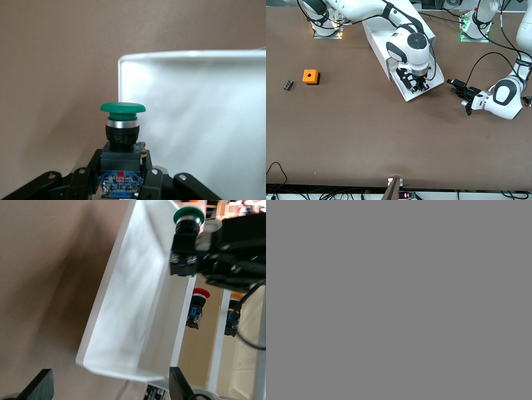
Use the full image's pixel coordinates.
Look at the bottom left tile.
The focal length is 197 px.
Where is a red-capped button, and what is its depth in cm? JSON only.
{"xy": [197, 306], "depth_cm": 38.0}
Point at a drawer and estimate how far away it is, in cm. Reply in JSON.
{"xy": [133, 300], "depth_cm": 34.2}
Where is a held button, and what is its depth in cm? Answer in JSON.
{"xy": [187, 213], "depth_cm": 24.4}
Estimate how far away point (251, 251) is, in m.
0.19
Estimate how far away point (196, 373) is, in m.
0.34
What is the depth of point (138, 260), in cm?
32.9
